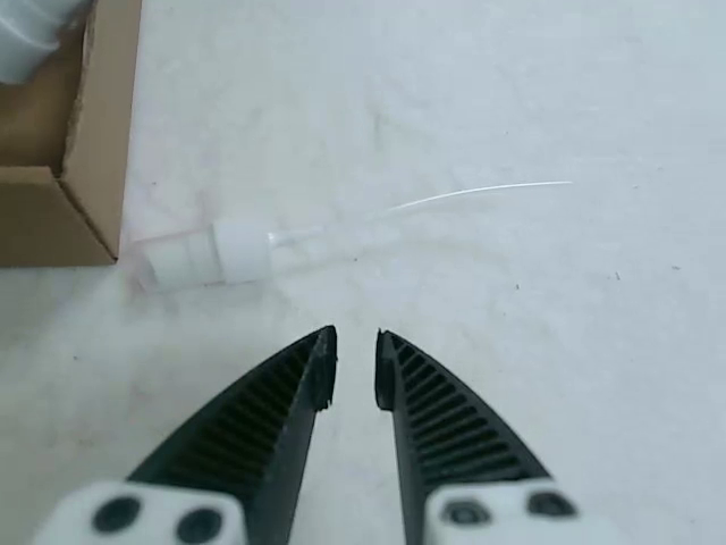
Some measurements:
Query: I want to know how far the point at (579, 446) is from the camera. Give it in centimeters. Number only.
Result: 18.4
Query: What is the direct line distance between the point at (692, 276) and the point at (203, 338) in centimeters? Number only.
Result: 20.1
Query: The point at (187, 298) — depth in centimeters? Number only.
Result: 18.2
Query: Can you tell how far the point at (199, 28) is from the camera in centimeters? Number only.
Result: 22.9
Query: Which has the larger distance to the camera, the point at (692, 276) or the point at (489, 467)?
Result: point at (692, 276)
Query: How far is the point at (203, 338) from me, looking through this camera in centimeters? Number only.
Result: 17.7
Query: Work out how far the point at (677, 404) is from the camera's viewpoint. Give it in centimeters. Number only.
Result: 19.7
